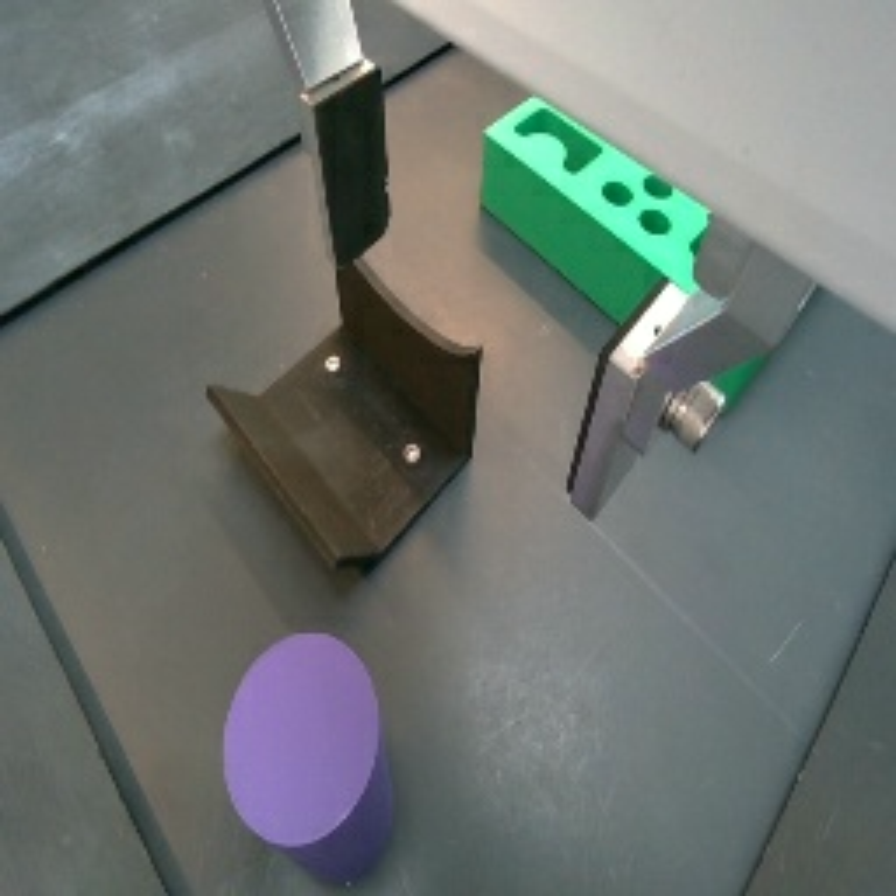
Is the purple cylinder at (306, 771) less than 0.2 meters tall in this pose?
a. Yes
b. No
a
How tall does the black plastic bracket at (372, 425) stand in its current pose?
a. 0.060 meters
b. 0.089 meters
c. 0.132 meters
a
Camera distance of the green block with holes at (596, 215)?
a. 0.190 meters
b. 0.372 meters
b
